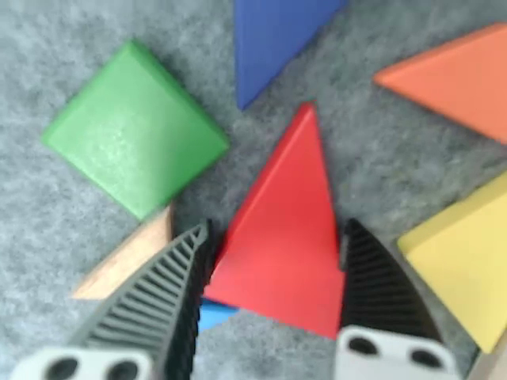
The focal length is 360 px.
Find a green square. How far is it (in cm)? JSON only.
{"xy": [135, 139], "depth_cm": 9.3}
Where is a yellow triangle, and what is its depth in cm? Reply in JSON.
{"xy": [467, 252], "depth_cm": 11.7}
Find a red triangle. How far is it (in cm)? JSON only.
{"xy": [282, 237], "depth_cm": 10.9}
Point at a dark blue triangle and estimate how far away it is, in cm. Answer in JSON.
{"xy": [274, 40], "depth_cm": 8.2}
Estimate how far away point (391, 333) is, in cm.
7.8
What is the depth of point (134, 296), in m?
0.088
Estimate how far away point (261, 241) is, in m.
0.109
